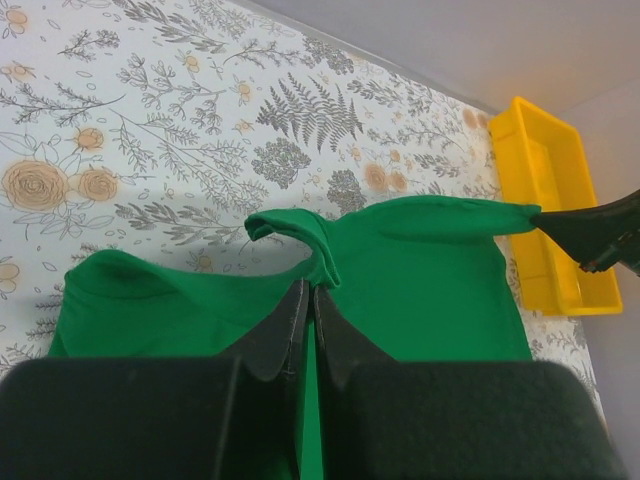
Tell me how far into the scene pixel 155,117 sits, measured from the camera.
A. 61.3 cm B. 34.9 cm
B.

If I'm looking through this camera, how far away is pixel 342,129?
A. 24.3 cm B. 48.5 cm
B.

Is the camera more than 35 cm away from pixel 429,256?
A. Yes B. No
A.

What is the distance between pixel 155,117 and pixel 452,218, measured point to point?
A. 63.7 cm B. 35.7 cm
B.

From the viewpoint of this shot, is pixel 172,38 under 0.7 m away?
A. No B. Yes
B.

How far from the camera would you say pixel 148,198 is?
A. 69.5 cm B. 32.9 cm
B.

